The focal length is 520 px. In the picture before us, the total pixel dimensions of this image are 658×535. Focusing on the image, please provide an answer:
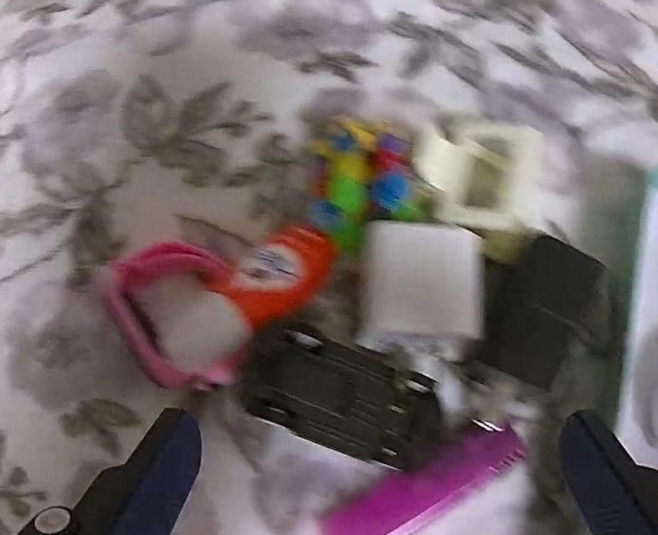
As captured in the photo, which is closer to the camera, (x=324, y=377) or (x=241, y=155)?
(x=324, y=377)

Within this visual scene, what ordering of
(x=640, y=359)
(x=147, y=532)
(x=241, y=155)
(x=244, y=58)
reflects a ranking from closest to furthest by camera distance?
1. (x=147, y=532)
2. (x=640, y=359)
3. (x=241, y=155)
4. (x=244, y=58)

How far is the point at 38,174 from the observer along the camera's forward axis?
22.7 centimetres

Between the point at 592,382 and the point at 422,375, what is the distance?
0.074 meters

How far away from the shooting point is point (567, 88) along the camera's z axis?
230 millimetres

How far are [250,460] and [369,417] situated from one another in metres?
0.050

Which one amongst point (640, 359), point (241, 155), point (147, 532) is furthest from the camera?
point (241, 155)

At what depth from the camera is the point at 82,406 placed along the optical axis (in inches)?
7.39

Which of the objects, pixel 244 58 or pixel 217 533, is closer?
pixel 217 533

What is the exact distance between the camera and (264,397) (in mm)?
157

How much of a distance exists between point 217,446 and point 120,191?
121 millimetres

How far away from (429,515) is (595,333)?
100 mm

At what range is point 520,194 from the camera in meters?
0.181

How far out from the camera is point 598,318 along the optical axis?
0.192m

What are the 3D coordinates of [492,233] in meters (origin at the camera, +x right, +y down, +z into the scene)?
(0.060, -0.013, 0.183)

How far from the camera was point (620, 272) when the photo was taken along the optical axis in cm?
18.8

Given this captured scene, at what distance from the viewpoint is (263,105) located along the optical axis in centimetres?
23.5

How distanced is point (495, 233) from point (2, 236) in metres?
0.225

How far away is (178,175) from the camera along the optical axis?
0.223m

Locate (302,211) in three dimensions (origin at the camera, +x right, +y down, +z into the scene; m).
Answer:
(-0.011, -0.024, 0.214)

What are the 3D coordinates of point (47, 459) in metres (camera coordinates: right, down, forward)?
(-0.119, 0.078, 0.180)

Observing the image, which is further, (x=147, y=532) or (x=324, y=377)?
(x=324, y=377)

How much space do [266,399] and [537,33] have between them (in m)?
0.237
